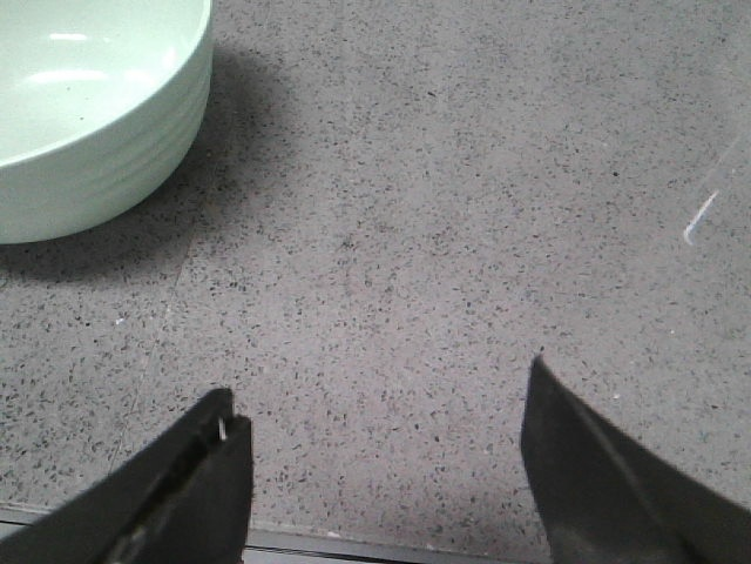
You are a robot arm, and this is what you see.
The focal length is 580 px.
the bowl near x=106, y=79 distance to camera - 0.351 meters
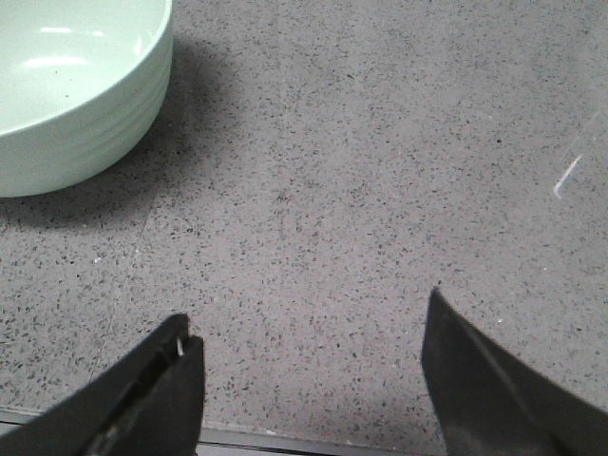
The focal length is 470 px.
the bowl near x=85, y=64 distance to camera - 0.351 meters
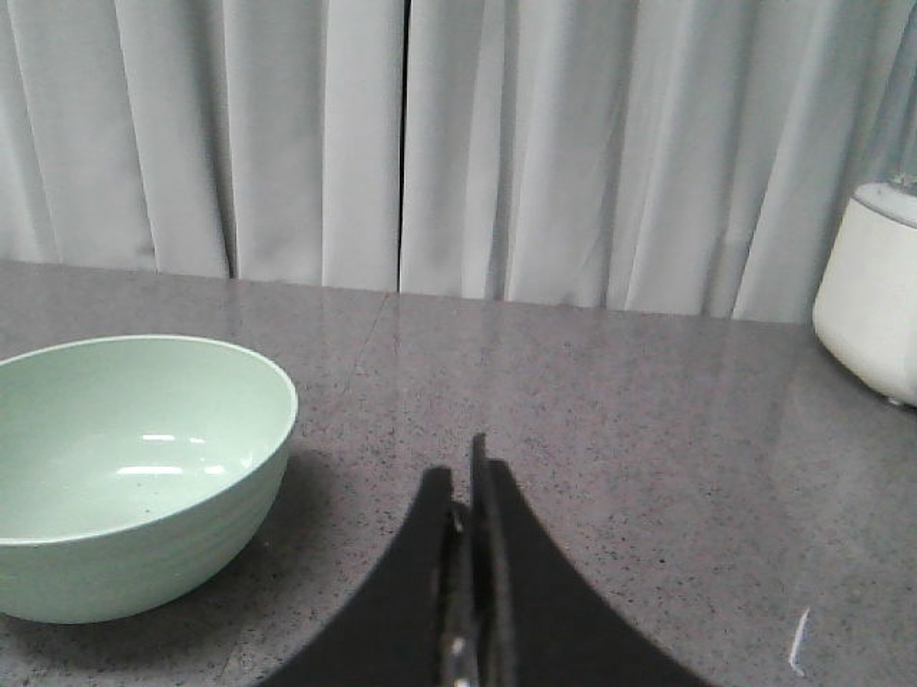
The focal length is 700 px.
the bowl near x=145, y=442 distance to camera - 0.469 meters
